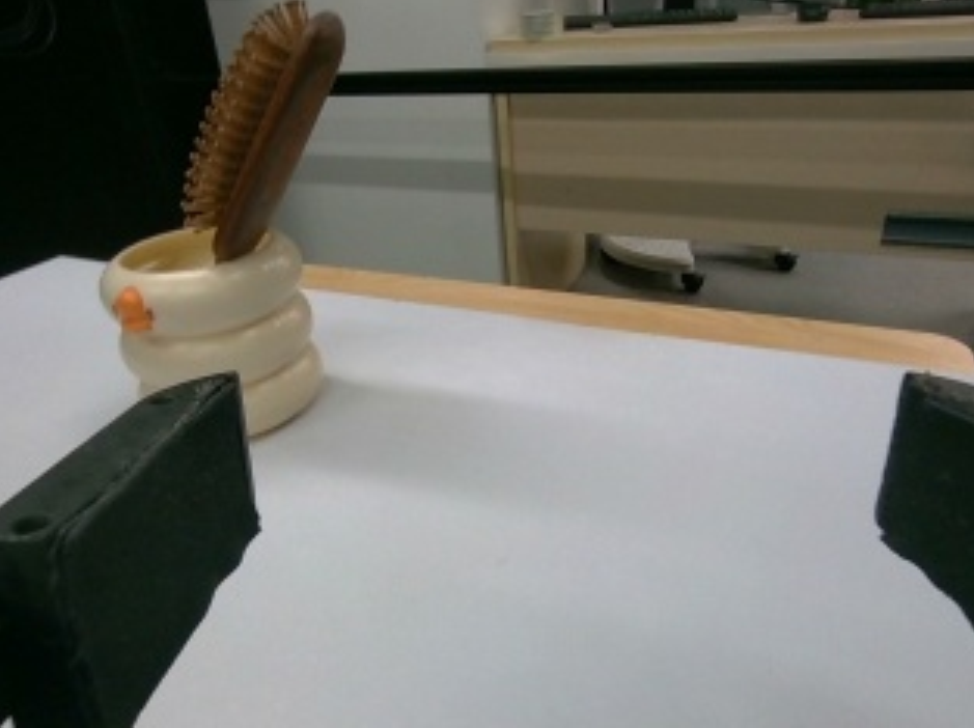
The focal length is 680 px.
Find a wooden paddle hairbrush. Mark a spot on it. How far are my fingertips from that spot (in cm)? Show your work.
Where the fingertips would meet: pixel (555, 405), depth: about 11.2 cm
Wooden paddle hairbrush: pixel (278, 82), depth: about 29.5 cm
Forward = object depth - fingertip depth = 29.5 - 11.2 = 18.3 cm
Right of the fingertips: about -10.7 cm
Down from the fingertips: about -12.8 cm
Total distance = sqrt(forward^2 + right^2 + down^2) = sqrt(18.3^2 + (-10.7)^2 + (-12.8)^2) = 24.8 cm
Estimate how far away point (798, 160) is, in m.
1.313
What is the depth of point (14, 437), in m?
0.391
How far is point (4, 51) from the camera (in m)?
1.330
